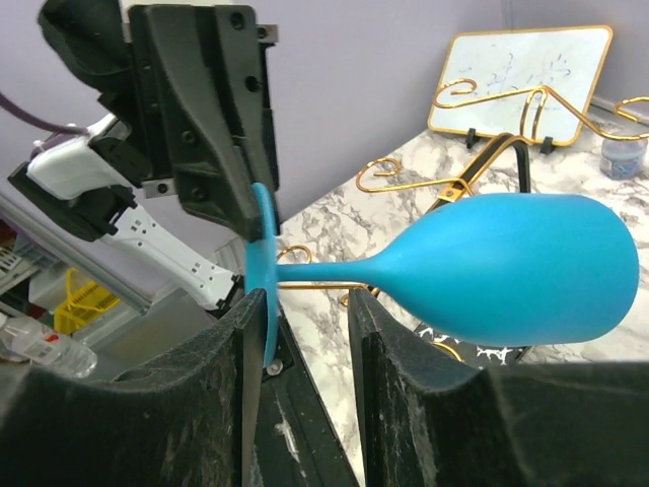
From the viewpoint of this photo, the point at (94, 191) is 51 cm away.
The z-distance from the camera to the point at (508, 343) is 18 cm.
The z-distance from the camera to the point at (176, 143) is 21 cm.
The camera depth at the point at (266, 147) is 23 cm.
In this photo, of the point at (554, 275) and the point at (505, 177), the more distant one is the point at (505, 177).
From the viewpoint of this photo, the point at (618, 137) is 63 cm away.
The point at (508, 343) lies at a distance from the point at (554, 275) of about 4 cm.
